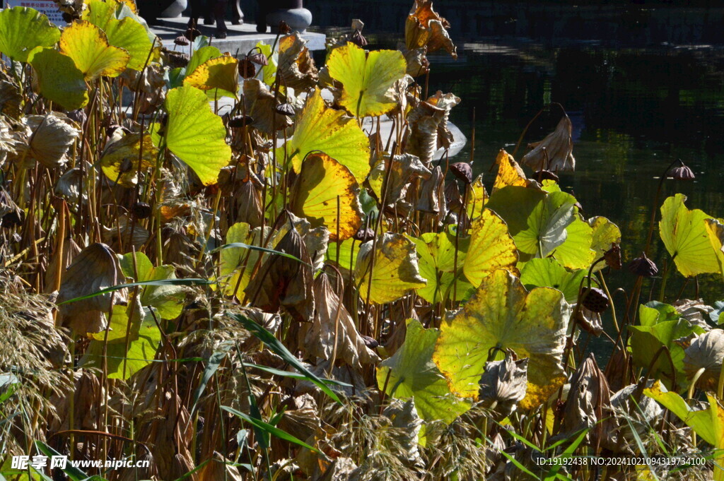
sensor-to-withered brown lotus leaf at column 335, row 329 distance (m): 3.90
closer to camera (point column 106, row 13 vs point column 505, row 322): point column 505, row 322
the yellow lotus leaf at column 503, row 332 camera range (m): 4.09
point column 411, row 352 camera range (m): 4.15
